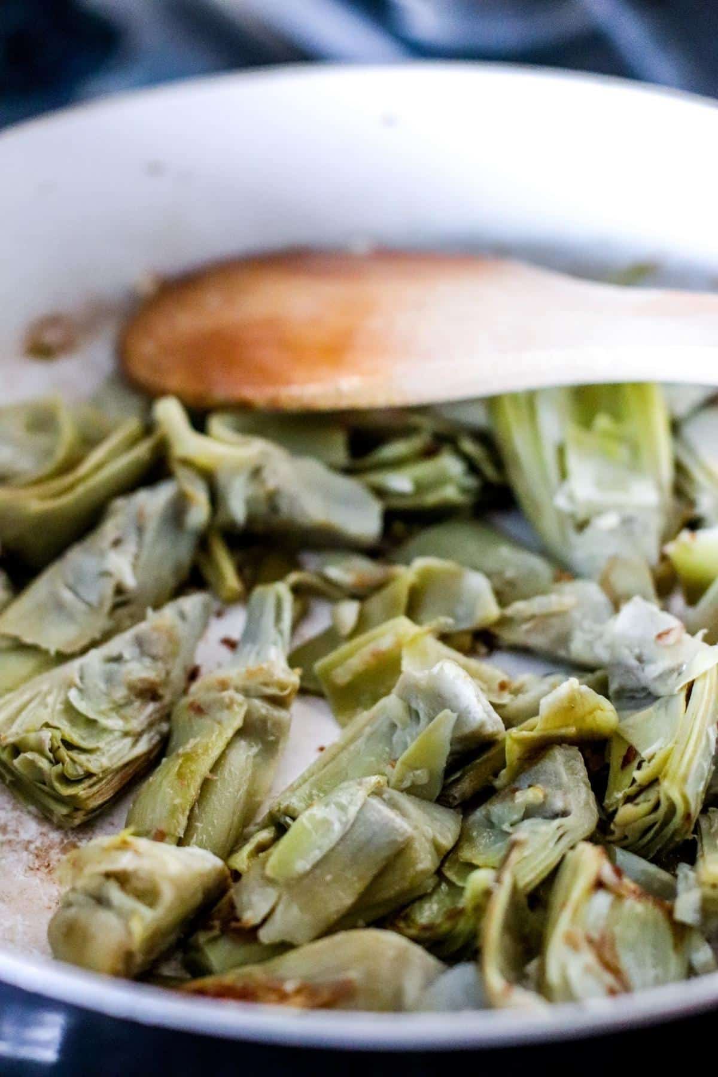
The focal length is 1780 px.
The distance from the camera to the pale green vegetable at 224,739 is 27.6 cm.
